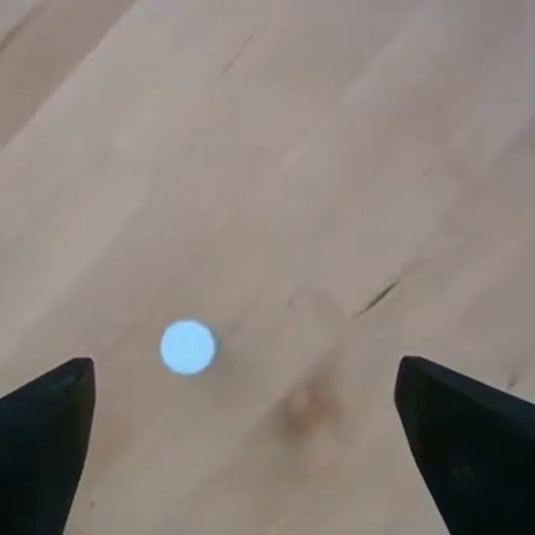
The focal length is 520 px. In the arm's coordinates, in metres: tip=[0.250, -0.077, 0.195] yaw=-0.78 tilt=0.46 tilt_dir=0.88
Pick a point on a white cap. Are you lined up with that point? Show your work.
White cap: pixel (187, 339)
Spot straight below the gripper: (228, 363)
Error right in the image ≈ -0.021 m
Error up in the image ≈ 0.013 m
Image right, in the arm's axes = (cos(yaw), sin(yaw)) = (cos(-0.78), sin(-0.78)) = (0.711, -0.703)
Image up, in the arm's axes = (-sin(yaw), cos(yaw)) = (0.703, 0.711)
Move = error right · image right + error up · image up = -0.021 · (0.711, -0.703) + 0.013 · (0.703, 0.711) = (-0.006, 0.024) m
New position = tip + move = (0.250, -0.077) + (-0.006, 0.024) = (0.244, -0.053) m
Length of the move = √((-0.006)² + 0.024²) = 0.025 m
Lined up (within 0.02 m)? 0.025 ≥ 0.02, so no
